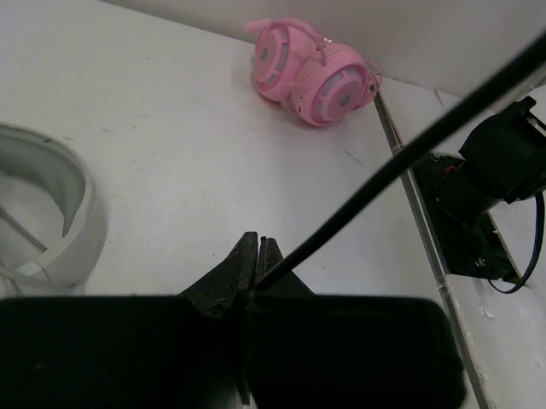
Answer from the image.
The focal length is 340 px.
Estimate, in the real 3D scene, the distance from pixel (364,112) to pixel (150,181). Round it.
roughly 36 centimetres
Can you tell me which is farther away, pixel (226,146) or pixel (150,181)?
pixel (226,146)
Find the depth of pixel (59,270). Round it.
roughly 21 centimetres
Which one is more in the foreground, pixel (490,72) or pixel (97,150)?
pixel (97,150)
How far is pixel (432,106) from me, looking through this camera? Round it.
roughly 60 centimetres
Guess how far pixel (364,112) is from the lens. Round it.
roughly 53 centimetres
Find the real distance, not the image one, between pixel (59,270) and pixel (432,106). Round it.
roughly 62 centimetres
